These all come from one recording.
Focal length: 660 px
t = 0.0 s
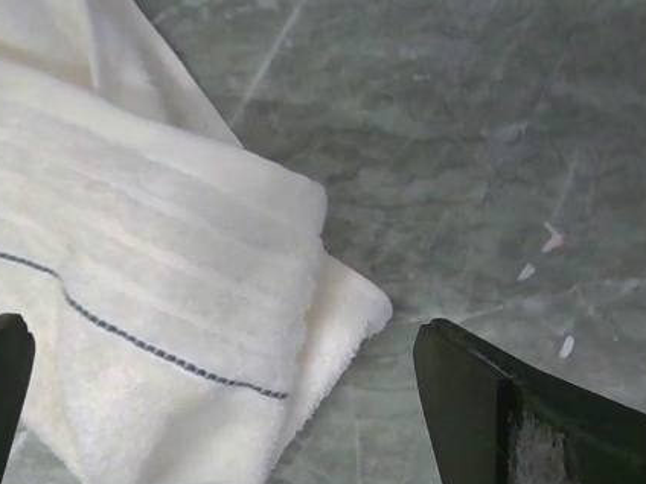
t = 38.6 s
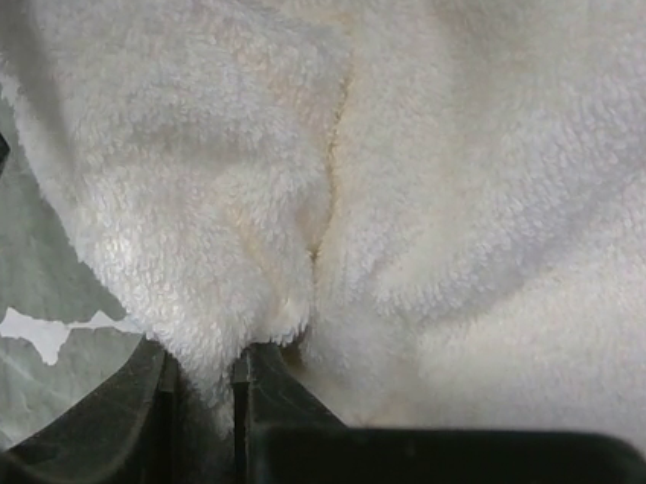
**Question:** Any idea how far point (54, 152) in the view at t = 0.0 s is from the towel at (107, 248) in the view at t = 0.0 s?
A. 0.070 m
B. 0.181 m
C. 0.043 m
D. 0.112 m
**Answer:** C. 0.043 m

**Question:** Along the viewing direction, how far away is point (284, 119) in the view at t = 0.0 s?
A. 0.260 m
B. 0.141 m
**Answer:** A. 0.260 m

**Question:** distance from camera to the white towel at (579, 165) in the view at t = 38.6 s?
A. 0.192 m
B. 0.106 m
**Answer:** B. 0.106 m

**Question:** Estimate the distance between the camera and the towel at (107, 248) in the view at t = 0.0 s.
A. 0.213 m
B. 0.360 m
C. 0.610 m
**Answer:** A. 0.213 m

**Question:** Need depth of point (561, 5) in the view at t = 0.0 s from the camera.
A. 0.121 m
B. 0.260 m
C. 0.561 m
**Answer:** B. 0.260 m

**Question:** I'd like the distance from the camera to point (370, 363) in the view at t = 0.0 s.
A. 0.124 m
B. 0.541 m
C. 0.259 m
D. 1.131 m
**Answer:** C. 0.259 m

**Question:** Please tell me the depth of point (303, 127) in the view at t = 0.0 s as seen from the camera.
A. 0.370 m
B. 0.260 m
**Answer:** B. 0.260 m

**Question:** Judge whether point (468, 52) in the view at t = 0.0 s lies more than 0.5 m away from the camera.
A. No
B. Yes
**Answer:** A. No

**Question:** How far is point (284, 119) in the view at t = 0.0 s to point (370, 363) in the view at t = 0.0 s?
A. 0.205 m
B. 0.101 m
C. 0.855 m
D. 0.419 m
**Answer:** B. 0.101 m

